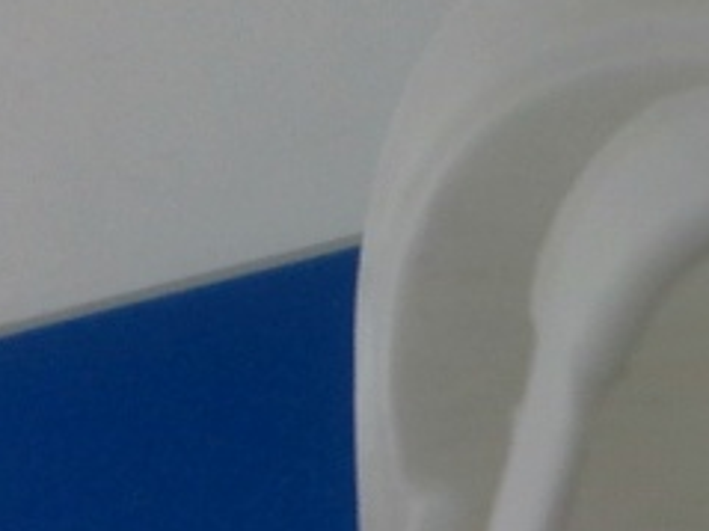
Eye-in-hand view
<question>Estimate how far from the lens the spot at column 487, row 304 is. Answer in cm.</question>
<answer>19.6</answer>
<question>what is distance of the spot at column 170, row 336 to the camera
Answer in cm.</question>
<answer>21.1</answer>
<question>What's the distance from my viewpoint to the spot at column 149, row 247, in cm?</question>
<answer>21.1</answer>
